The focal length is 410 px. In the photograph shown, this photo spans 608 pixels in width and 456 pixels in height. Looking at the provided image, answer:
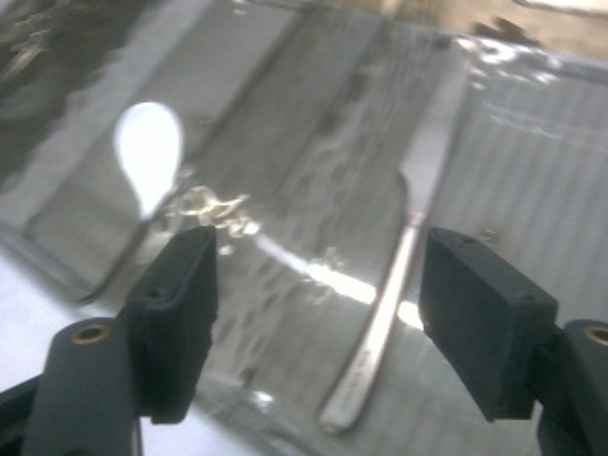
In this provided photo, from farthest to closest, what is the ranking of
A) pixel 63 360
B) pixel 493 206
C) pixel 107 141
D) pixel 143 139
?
pixel 107 141
pixel 143 139
pixel 493 206
pixel 63 360

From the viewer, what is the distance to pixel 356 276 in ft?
0.718

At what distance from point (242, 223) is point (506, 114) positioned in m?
0.165

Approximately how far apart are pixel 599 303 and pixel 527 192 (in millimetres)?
62

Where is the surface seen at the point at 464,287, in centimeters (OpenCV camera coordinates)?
(3.1, 1.2, 8.3)

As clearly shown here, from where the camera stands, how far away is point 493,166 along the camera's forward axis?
9.10 inches

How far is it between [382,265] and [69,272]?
19.5cm

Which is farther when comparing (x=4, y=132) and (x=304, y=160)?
(x=4, y=132)

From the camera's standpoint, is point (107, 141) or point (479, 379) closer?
point (479, 379)

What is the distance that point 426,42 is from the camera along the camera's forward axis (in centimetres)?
27.4

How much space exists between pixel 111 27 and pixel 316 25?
16.8cm

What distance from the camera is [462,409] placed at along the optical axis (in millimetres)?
184

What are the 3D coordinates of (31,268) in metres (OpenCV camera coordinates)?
(-0.181, 0.027, 0.263)

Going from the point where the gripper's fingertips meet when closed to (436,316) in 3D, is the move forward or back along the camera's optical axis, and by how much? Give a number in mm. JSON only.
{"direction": "back", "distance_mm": 18}

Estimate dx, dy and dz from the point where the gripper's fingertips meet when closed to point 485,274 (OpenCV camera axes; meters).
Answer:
(0.031, 0.002, -0.035)

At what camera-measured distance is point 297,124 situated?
27.0 cm

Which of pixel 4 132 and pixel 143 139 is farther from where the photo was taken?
pixel 4 132

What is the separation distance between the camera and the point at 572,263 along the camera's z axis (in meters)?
0.202

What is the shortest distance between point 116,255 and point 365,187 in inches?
6.26

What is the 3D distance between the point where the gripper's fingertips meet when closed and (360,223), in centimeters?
12.2

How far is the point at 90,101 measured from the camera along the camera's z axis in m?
0.315

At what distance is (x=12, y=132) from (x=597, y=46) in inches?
15.62

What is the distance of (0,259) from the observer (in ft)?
0.893

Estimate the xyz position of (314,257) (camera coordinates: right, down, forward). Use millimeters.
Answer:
(5, 16, 228)

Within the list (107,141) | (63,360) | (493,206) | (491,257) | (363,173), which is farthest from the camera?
(107,141)

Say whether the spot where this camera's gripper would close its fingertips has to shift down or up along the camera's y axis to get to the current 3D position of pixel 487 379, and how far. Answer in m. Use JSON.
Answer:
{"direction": "down", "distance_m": 0.021}

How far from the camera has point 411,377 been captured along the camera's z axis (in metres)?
0.194
